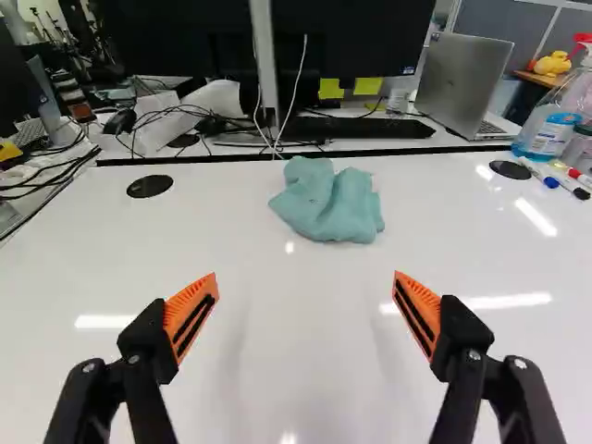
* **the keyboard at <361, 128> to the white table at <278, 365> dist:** 25 in.
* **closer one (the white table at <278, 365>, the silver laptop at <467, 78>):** The white table.
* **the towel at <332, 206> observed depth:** 15 in.
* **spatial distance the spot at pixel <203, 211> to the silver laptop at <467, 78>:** 30 in.
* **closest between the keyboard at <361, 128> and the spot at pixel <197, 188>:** The spot at pixel <197, 188>.
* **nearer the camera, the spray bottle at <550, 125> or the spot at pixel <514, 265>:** The spot at pixel <514, 265>.
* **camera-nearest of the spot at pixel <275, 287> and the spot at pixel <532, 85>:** The spot at pixel <275, 287>.
